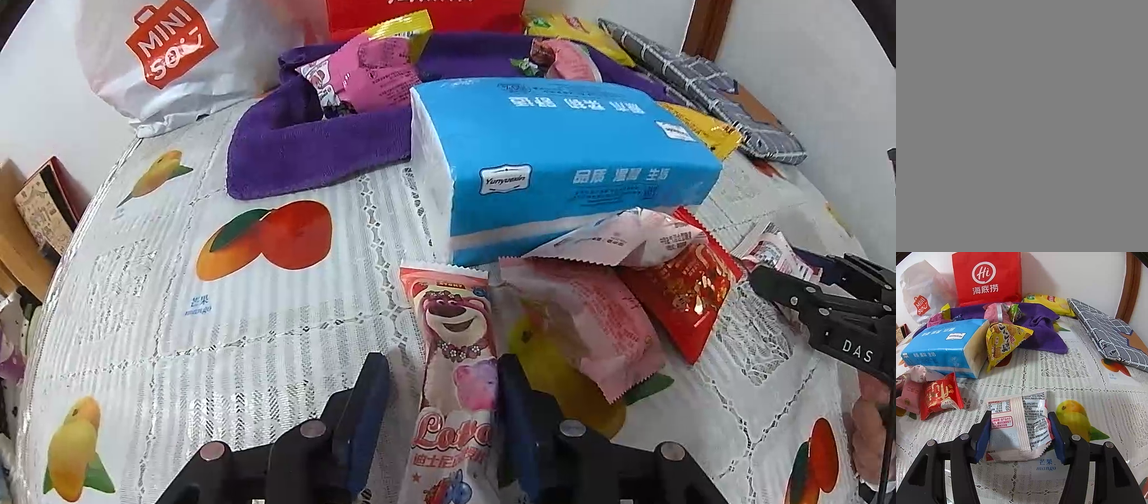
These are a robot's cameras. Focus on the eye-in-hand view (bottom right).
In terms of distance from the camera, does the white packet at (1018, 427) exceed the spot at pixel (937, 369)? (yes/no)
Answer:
no
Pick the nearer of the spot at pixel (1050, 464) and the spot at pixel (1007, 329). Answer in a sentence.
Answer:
It's the spot at pixel (1050, 464).
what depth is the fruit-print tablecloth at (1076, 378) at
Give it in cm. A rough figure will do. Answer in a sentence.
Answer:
I'd say 16 cm.
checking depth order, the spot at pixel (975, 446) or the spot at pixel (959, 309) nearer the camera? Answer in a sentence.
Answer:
It looks like the spot at pixel (975, 446) is nearer.
